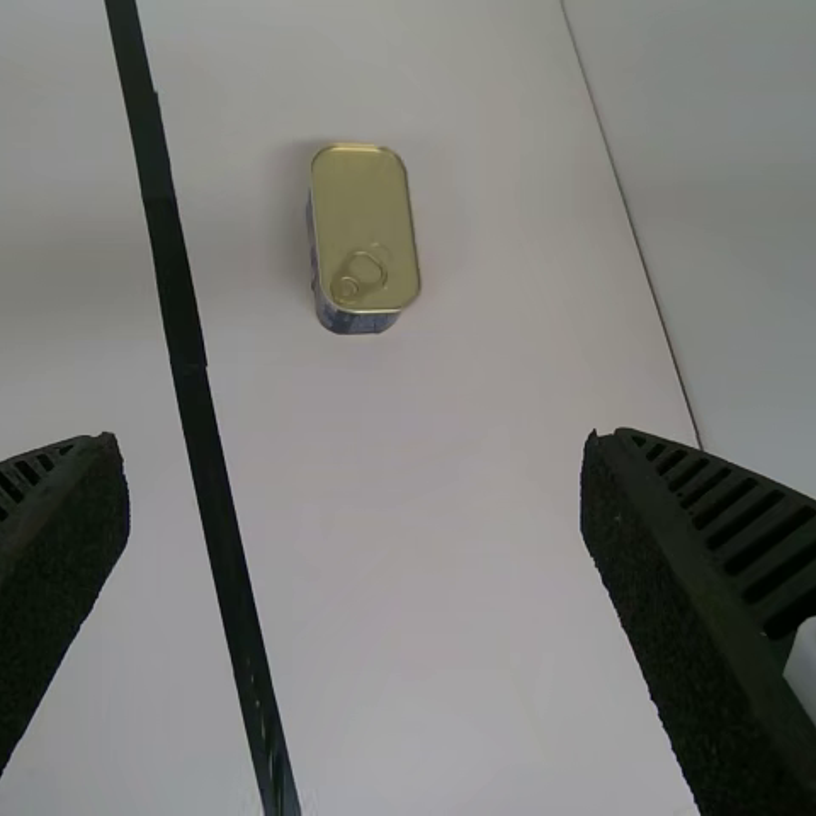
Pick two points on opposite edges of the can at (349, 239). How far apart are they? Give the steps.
Actual size ≈ 5.7 cm
Opposite edges: (312, 243), (413, 233)
Size in pixels = √((413 − 312)² + (243 − 233)²) = 101 px
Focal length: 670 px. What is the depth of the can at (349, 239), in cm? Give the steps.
Distance = focal length × actual size ÷ size in pixels = 670 × 5.7 ÷ 101 = 37.8 cm
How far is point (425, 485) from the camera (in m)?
0.394
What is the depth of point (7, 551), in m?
0.081
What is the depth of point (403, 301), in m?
0.366
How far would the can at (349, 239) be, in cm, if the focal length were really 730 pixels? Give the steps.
Distance = focal length × actual size ÷ size in pixels = 730 × 5.7 ÷ 101 = 41.2 cm
